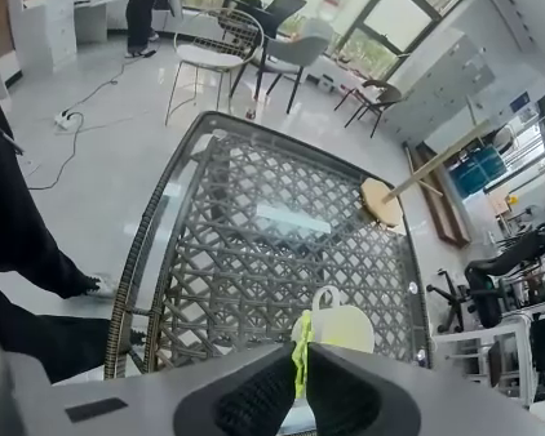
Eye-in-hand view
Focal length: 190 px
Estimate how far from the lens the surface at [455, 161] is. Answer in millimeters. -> approximately 2875mm
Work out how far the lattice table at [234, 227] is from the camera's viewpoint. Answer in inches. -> approximately 13in
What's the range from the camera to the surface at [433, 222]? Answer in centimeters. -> approximately 182cm
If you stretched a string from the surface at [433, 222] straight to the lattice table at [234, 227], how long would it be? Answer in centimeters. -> approximately 243cm
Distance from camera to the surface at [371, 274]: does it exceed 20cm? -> yes
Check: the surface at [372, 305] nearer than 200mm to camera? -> no
